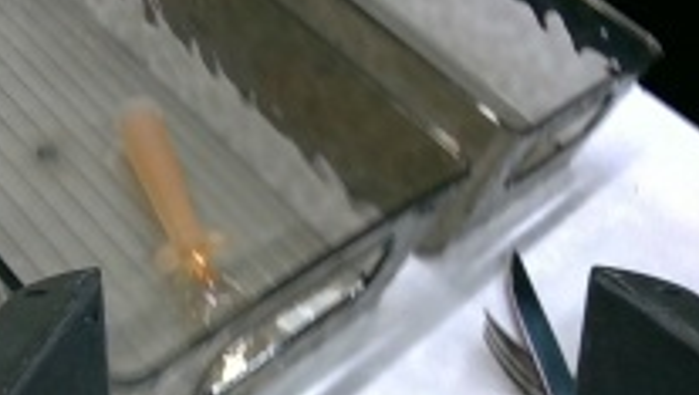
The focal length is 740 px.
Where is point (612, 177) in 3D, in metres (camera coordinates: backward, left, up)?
(-0.431, -0.148, 0.010)

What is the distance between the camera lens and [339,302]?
0.819ft

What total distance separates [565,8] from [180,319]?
268mm

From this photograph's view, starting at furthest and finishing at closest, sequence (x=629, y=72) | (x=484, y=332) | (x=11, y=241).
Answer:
(x=629, y=72), (x=484, y=332), (x=11, y=241)

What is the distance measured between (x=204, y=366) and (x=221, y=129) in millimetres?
172

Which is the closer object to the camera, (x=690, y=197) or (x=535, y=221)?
(x=535, y=221)

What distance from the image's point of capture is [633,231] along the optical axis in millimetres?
402

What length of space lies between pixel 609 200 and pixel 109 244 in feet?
0.897

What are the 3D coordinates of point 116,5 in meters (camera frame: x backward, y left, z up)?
(-0.359, 0.115, 0.094)

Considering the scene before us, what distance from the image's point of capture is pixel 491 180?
0.300 meters

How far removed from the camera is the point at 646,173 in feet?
1.466

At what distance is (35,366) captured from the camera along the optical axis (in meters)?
0.072

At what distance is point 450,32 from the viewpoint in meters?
0.454

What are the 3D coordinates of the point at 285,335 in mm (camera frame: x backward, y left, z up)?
(-230, 21, -44)

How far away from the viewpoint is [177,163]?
31.0 cm

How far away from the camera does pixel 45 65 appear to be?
0.327 meters

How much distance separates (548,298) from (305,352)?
0.134m

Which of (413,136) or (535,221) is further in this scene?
(535,221)

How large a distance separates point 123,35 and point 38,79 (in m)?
0.056

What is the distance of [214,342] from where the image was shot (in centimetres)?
17.1

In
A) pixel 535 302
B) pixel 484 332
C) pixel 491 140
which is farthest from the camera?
pixel 535 302

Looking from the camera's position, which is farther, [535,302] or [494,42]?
[494,42]

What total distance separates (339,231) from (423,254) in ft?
0.153
